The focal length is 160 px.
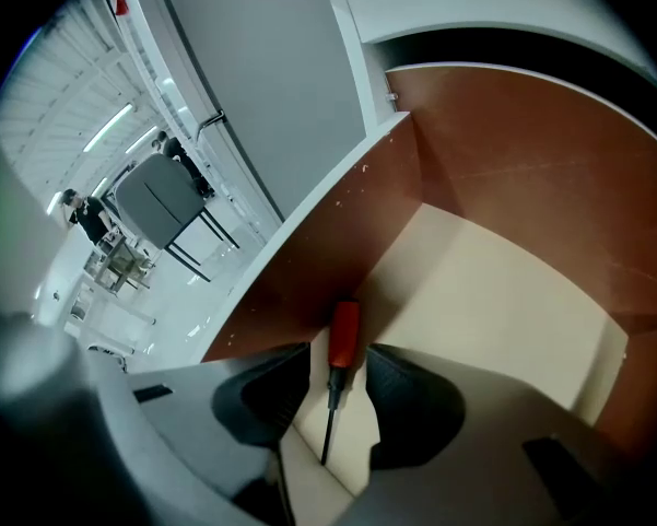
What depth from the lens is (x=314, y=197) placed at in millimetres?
85

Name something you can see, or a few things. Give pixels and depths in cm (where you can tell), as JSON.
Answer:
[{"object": "screwdriver", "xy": [342, 337], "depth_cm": 12.7}, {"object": "open drawer", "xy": [499, 295]}]

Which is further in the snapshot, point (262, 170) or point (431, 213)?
point (262, 170)

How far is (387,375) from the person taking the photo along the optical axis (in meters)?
0.071

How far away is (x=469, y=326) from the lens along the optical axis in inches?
3.86

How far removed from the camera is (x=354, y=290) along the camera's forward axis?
0.153 m

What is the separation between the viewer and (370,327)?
0.438ft

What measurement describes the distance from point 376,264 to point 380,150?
98 mm

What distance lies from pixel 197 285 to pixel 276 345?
1534mm

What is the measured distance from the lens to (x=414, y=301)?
0.126 meters

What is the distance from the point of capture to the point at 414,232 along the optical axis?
14.9cm

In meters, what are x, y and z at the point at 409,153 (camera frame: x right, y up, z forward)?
(0.061, 0.084, 0.104)

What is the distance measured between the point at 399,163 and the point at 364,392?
0.180 meters

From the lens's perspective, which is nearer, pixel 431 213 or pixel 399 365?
pixel 399 365

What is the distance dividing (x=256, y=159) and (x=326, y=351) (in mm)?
437

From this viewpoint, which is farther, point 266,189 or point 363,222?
point 266,189

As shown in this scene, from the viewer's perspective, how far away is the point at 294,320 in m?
0.121

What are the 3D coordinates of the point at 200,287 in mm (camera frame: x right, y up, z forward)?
(-1055, -198, 1177)
